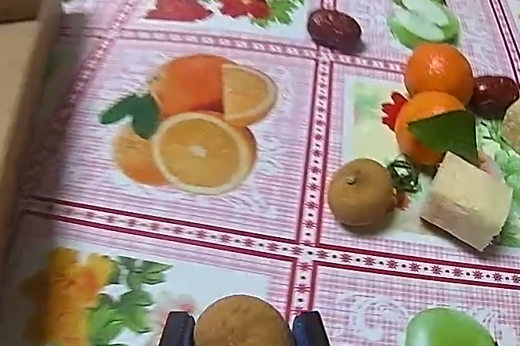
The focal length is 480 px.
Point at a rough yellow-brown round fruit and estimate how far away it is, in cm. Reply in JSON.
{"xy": [242, 340], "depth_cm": 10.8}
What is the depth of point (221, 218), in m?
0.196
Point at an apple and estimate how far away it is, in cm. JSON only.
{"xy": [442, 336], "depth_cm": 16.8}
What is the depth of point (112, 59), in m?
0.253
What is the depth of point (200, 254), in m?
0.187
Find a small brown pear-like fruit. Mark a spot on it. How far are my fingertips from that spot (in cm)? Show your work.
Where the fingertips would meet: pixel (241, 328), depth ~ 13.1 cm
Small brown pear-like fruit: pixel (359, 192), depth ~ 18.0 cm
Ahead = object depth - fingertip depth = 18.0 - 13.1 = 4.9 cm
Right of the fingertips ~ 4.5 cm
Down from the fingertips ~ -3.9 cm
Distance = sqrt(ahead**2 + right**2 + down**2) = sqrt(4.9**2 + 4.5**2 + (-3.9)**2) = 7.7 cm
